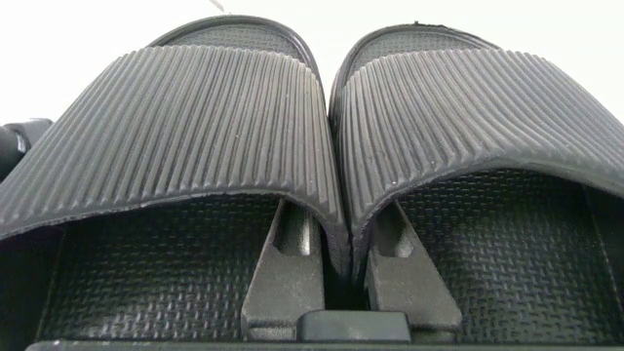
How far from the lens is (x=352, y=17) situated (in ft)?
1.23

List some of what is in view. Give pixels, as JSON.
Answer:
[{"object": "black slippers", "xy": [234, 107]}]

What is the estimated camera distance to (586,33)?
28.4 centimetres

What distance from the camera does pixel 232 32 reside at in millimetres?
147

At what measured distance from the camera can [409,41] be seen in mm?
157

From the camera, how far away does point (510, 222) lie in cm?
10.6

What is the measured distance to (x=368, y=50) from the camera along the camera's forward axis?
149mm

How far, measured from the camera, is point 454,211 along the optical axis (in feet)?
0.35
